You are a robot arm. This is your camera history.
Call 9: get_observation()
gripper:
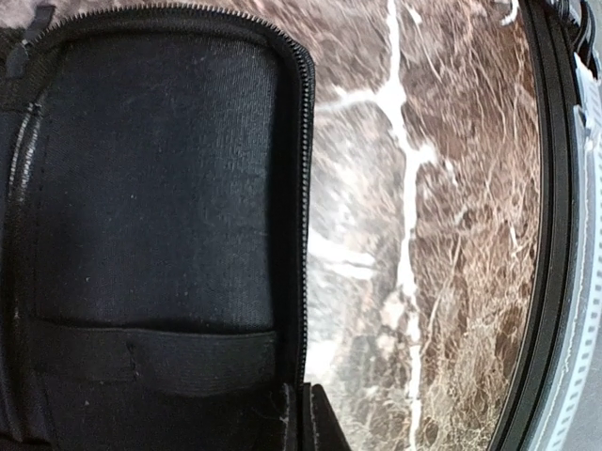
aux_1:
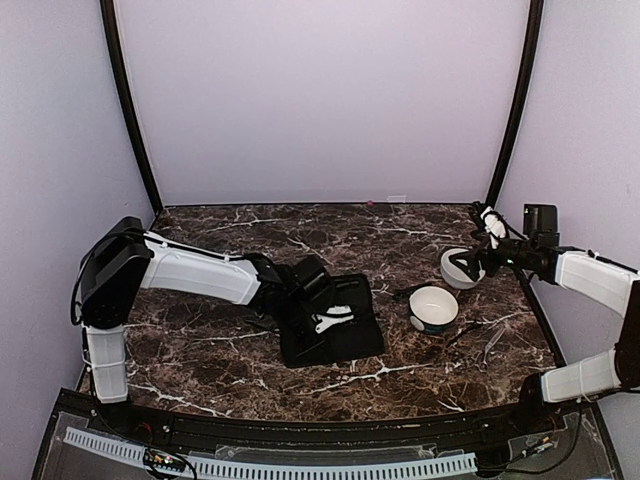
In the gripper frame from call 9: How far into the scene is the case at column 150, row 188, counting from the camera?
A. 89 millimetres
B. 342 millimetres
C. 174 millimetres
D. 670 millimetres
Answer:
A. 89 millimetres
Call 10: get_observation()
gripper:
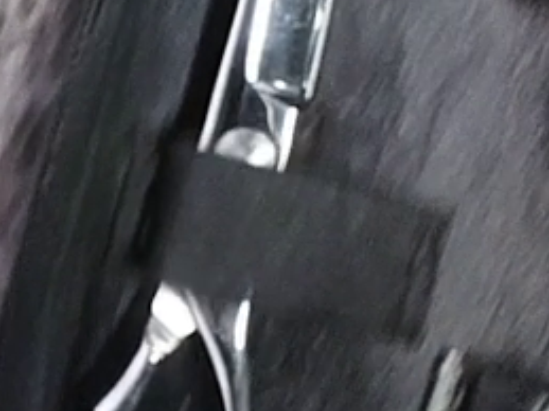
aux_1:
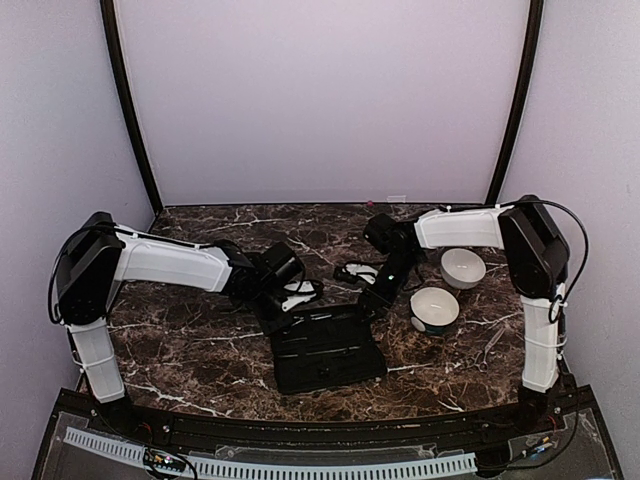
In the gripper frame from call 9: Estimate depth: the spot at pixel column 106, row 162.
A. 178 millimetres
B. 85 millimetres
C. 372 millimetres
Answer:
B. 85 millimetres
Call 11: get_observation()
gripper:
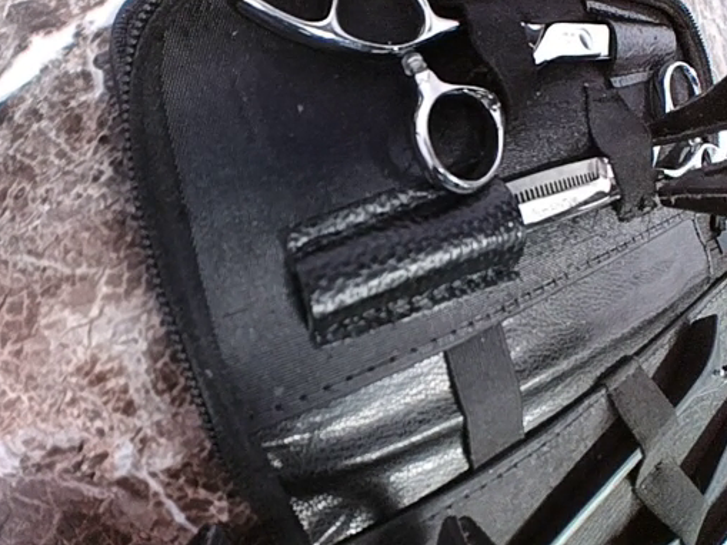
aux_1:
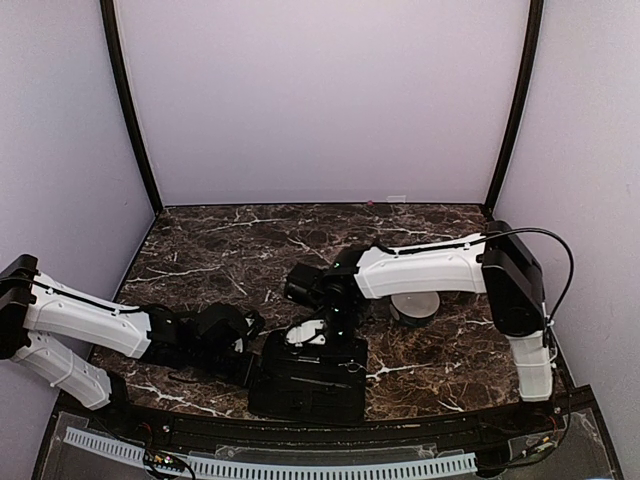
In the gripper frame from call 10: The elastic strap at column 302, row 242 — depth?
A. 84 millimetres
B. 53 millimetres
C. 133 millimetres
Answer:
A. 84 millimetres
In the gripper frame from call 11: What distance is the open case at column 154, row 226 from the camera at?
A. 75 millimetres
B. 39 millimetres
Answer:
A. 75 millimetres
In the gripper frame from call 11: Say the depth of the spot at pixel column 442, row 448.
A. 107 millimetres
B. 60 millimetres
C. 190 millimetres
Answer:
A. 107 millimetres
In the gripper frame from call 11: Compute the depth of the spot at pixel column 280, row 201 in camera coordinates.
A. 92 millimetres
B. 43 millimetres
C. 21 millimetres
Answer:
A. 92 millimetres
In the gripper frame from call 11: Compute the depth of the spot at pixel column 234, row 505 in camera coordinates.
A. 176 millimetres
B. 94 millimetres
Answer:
B. 94 millimetres
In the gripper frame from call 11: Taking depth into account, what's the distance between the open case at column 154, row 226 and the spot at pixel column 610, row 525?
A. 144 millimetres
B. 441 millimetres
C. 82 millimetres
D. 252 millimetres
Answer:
A. 144 millimetres
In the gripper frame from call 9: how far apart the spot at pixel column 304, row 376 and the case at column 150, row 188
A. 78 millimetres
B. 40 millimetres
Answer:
A. 78 millimetres
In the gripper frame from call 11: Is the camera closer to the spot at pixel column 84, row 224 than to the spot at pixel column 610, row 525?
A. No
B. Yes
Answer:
B. Yes
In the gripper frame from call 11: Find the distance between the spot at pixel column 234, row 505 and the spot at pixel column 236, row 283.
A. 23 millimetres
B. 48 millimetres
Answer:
B. 48 millimetres
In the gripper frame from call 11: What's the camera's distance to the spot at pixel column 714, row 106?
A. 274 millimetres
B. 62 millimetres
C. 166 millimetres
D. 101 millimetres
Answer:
D. 101 millimetres
